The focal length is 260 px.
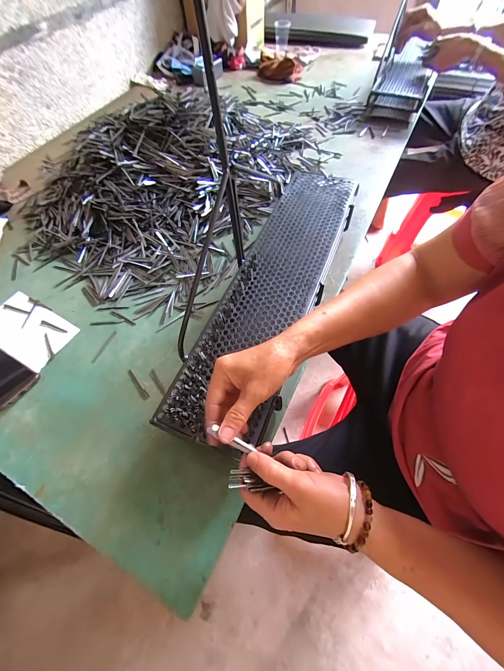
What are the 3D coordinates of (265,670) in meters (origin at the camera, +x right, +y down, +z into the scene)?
(0.036, 0.864, 0.682)

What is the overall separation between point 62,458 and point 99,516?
0.347 feet

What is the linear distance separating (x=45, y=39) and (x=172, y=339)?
1.11m

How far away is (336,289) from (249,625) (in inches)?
37.15

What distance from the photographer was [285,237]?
0.51 meters

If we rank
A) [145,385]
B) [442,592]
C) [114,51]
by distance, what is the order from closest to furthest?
[442,592]
[145,385]
[114,51]

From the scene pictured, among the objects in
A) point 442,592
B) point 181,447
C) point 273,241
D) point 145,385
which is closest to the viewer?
point 442,592

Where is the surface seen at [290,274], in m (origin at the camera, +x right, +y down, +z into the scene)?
(0.067, -0.108, 0.465)

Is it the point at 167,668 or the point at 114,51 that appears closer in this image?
the point at 167,668

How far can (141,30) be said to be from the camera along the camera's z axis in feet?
3.59

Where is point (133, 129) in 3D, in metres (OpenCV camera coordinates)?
(-0.289, -0.502, 0.644)

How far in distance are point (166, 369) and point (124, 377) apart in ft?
0.25

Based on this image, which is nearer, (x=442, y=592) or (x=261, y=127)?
(x=442, y=592)

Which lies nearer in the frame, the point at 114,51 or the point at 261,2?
the point at 114,51

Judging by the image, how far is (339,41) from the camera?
3.887ft

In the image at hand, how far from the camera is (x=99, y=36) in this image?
3.176 feet

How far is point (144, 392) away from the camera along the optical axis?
0.45m

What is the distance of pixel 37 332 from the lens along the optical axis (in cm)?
51.9

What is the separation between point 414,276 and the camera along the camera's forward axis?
32.3cm

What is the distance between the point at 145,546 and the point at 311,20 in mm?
2107

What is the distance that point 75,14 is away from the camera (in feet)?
2.88

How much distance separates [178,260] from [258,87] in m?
0.94

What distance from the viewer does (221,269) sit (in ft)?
1.86
